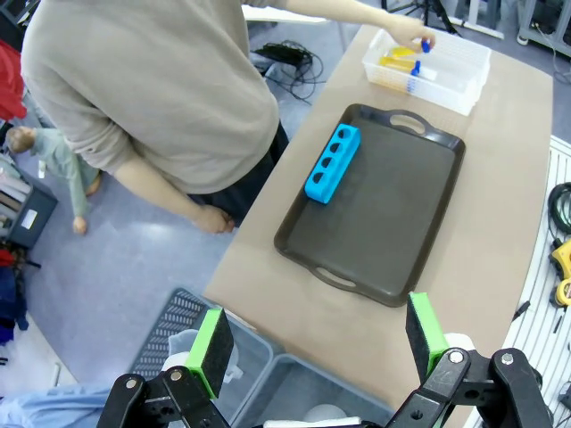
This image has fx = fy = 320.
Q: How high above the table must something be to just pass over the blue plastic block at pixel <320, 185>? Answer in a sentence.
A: The top of the blue plastic block at pixel <320, 185> is 2.4 inches above the table.
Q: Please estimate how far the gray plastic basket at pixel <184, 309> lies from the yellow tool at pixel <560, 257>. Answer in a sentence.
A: The actual distance between the gray plastic basket at pixel <184, 309> and the yellow tool at pixel <560, 257> is close to 33.8 inches.
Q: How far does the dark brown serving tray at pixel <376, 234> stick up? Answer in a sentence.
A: The dark brown serving tray at pixel <376, 234> rises 0.7 inches from the table.
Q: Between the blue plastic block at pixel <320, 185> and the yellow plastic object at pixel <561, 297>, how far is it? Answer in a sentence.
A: The yellow plastic object at pixel <561, 297> and the blue plastic block at pixel <320, 185> are 25.0 inches apart.
